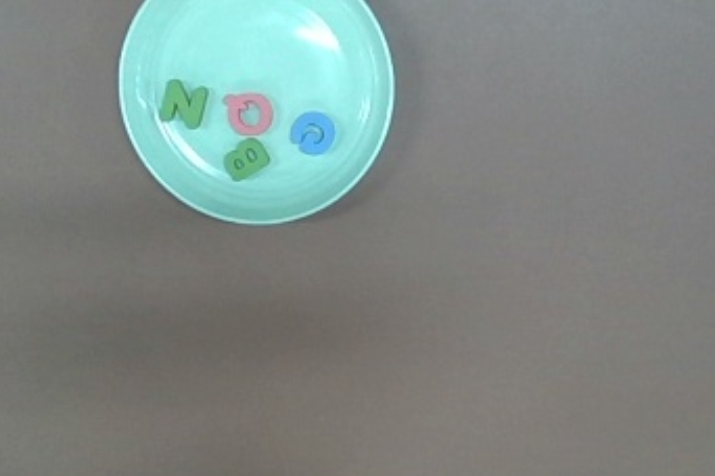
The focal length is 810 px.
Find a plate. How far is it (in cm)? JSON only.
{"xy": [258, 76], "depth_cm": 60.2}
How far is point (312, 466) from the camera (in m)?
0.66
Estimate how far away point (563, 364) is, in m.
0.64
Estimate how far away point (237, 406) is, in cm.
64.8
